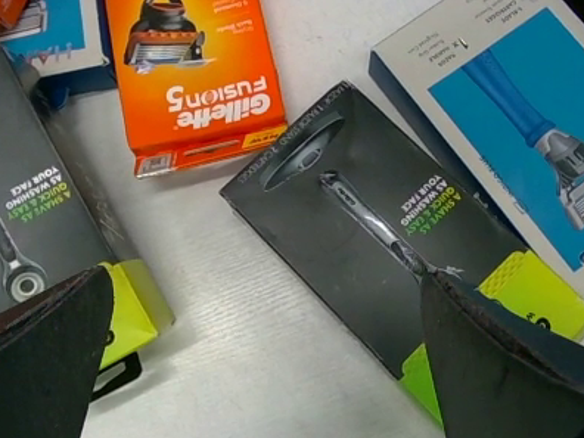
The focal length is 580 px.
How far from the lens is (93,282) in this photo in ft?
0.445

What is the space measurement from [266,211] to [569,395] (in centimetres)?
24.5

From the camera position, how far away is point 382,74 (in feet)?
1.182

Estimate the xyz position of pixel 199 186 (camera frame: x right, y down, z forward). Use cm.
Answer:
(-5.9, -2.1, 37.3)

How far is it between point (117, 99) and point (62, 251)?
130 millimetres

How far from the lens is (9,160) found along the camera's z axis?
0.992 feet

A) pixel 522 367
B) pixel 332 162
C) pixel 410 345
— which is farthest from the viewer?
pixel 332 162

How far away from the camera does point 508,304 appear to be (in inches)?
11.69

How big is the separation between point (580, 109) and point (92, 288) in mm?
303

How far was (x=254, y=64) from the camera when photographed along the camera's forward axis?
0.363 m

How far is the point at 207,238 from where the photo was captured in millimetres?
366

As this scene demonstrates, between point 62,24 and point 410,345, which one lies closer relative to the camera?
point 410,345

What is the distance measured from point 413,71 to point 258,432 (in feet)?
0.762

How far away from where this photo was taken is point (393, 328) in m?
0.296

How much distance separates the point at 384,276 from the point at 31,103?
0.679 ft

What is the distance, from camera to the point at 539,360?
0.288 ft

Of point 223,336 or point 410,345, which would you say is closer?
point 410,345

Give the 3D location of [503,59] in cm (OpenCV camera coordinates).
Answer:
(12.5, -9.4, 34.2)

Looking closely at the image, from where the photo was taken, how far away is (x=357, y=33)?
1.279ft

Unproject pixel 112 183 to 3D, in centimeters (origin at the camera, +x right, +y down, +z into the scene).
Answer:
(-11.7, -2.3, 37.6)

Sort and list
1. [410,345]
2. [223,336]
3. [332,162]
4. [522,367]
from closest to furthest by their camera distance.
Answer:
[522,367]
[410,345]
[332,162]
[223,336]

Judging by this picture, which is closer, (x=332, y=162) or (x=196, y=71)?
(x=332, y=162)

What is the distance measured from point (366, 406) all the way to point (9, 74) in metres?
0.271
